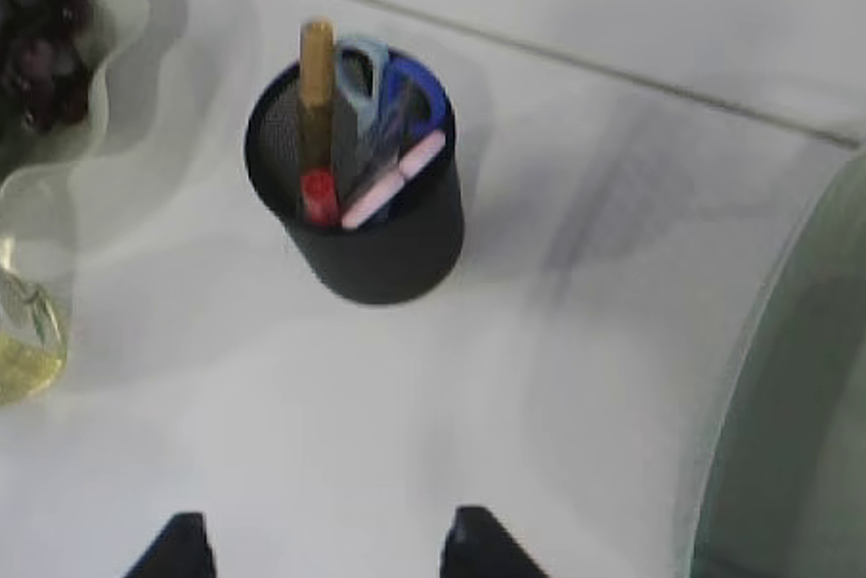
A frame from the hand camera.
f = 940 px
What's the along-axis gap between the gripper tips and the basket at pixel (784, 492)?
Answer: about 22.0 centimeters
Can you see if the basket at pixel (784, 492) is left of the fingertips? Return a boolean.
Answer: false
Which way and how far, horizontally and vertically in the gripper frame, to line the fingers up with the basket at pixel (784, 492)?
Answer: right 19.2 centimeters and down 14.3 centimeters
